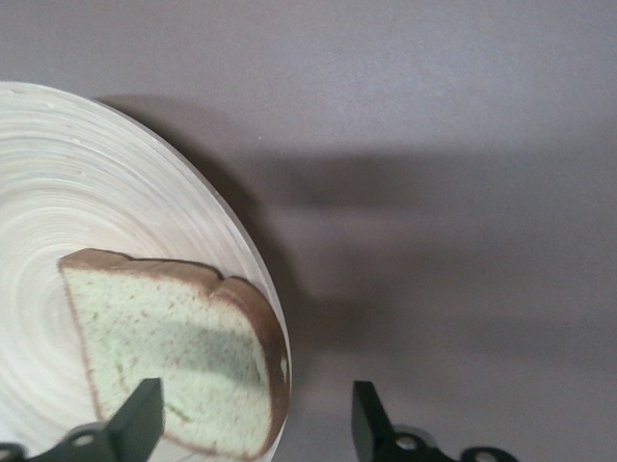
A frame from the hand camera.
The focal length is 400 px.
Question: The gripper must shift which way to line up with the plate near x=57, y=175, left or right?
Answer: Left

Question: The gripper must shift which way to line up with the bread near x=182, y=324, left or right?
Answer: Left

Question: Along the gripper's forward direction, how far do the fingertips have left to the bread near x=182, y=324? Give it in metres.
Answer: 0.053 metres

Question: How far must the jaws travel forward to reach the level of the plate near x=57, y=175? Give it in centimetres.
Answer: 8.5 centimetres

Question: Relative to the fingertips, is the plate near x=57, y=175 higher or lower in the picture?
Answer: Higher

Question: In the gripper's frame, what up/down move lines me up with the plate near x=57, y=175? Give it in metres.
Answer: 0.095 metres up

